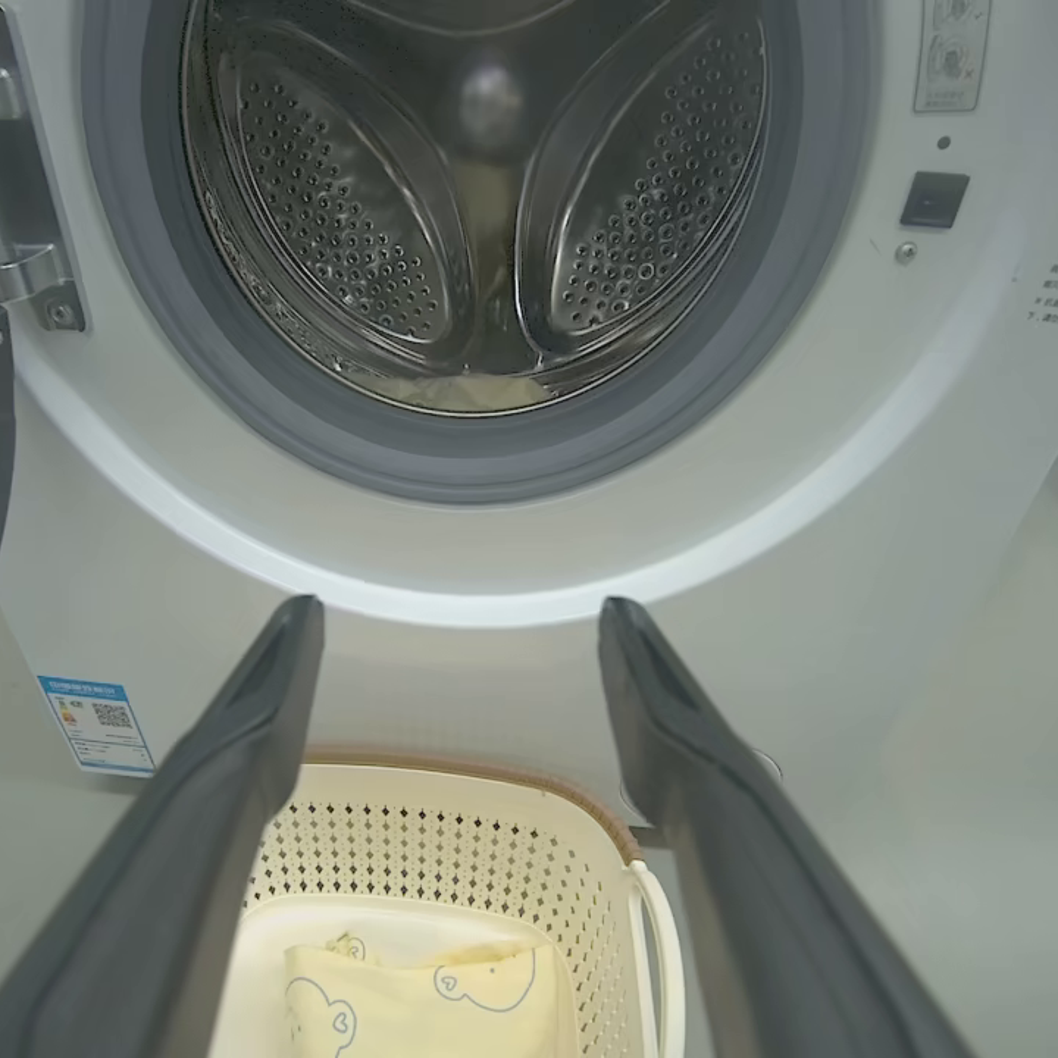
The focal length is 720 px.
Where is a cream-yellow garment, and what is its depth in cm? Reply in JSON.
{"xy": [475, 1004], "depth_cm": 39.9}
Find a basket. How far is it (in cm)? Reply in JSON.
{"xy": [435, 857], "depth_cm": 47.0}
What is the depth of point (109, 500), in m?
0.40
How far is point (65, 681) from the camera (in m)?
0.50
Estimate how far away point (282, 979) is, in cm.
45.8
